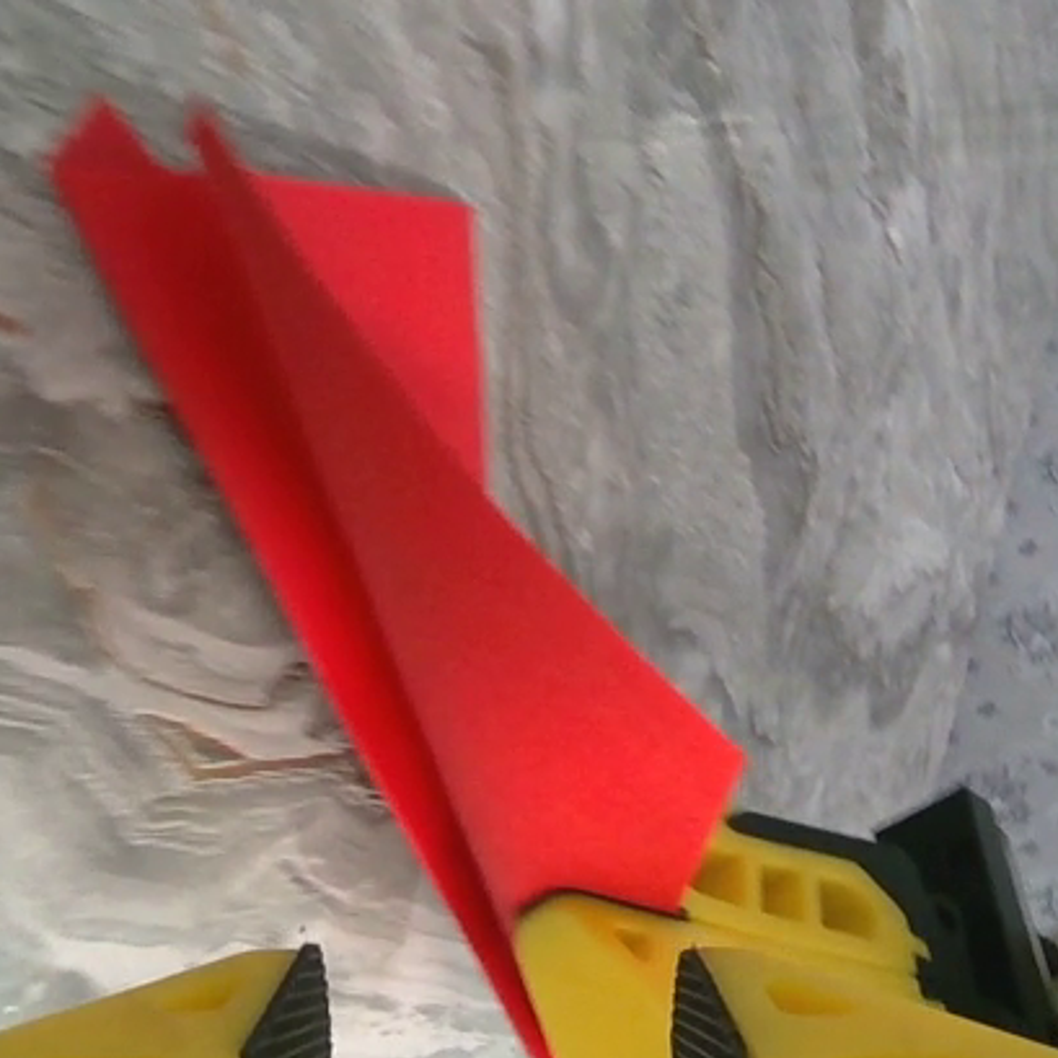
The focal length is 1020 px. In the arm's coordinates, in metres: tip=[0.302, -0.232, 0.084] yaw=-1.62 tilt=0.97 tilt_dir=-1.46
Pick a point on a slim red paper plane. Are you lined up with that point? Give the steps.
Slim red paper plane: pixel (298, 311)
Where the gripper would land if lowered straight down: (52, 794)
Error right in the image: about 0.029 m
Error up in the image: about 0.061 m
Image right, in the arm's axes = (cos(yaw), sin(yaw)) = (cos(-1.62), sin(-1.62)) = (-0.049, -0.999)
Image up, in the arm's axes = (-sin(yaw), cos(yaw)) = (0.999, -0.049)
Move = error right * image right + error up * image up = 0.029 * (-0.049, -0.999) + 0.061 * (0.999, -0.049) = (0.060, -0.032) m
Goal = tip + move = (0.302, -0.232) + (0.060, -0.032) = (0.362, -0.264) m
Distance to move = sqrt(0.060^2 + (-0.032)^2) = 0.068 m
Lined up (within 0.02 m)? 0.068 >= 0.02, so no
